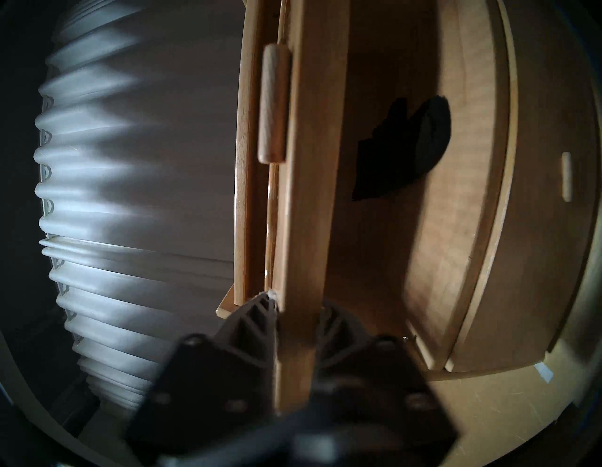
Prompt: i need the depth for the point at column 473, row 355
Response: Roughly 175 millimeters from the viewpoint.

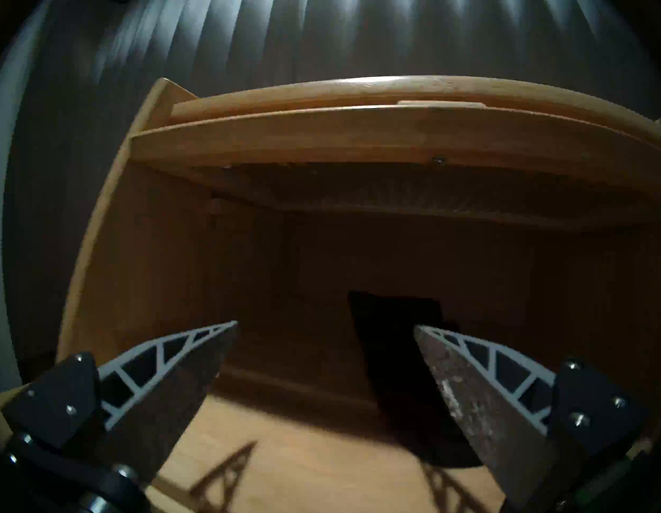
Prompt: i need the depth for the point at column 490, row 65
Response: Roughly 805 millimeters from the viewpoint.

